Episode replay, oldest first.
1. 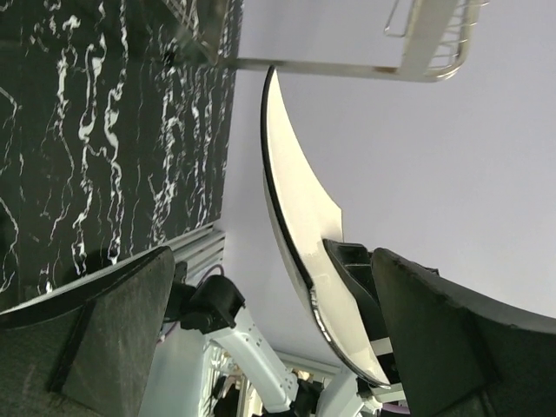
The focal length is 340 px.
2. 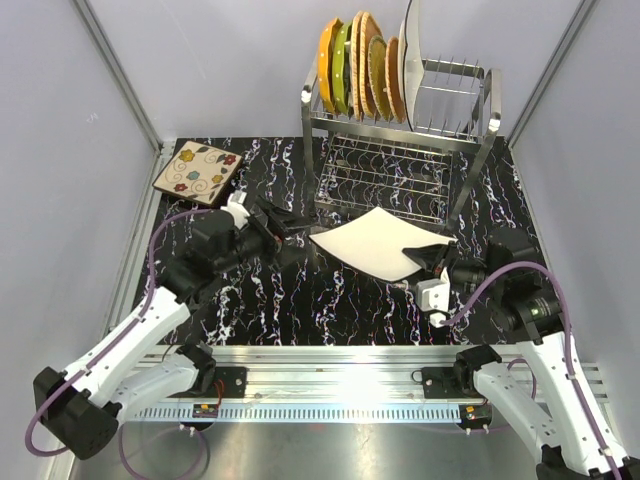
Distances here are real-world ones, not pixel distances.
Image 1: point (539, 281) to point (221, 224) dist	28.7 inches.
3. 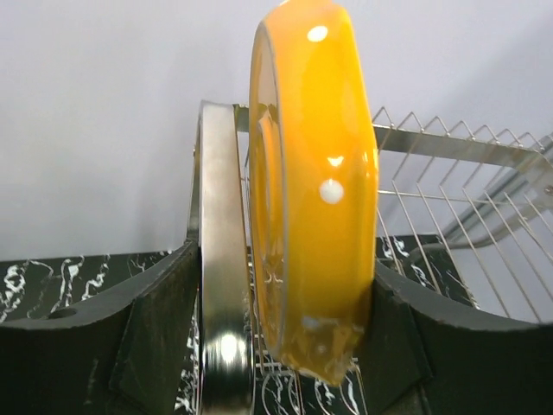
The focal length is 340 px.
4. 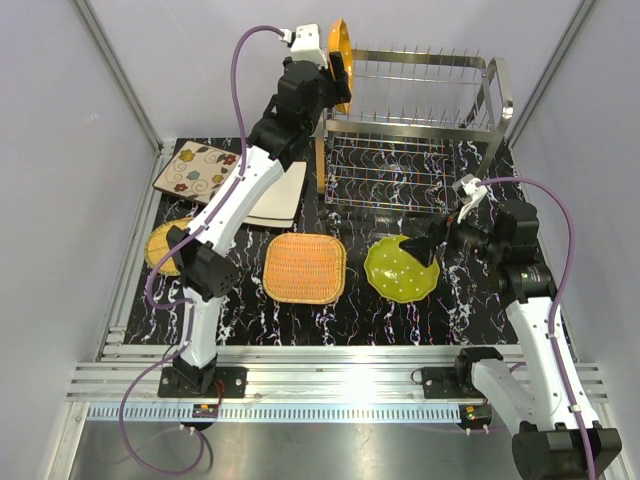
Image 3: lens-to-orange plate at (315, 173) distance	3.8 inches.
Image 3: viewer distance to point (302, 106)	4.0 inches.
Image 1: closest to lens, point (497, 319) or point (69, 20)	Point (497, 319).
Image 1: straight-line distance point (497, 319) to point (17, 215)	15.4 inches.
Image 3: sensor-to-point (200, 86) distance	13.8 inches.
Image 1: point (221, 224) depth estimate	33.7 inches.
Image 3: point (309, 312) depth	4.1 inches.
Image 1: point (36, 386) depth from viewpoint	2.5 inches.
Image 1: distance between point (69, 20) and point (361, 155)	22.8 inches.
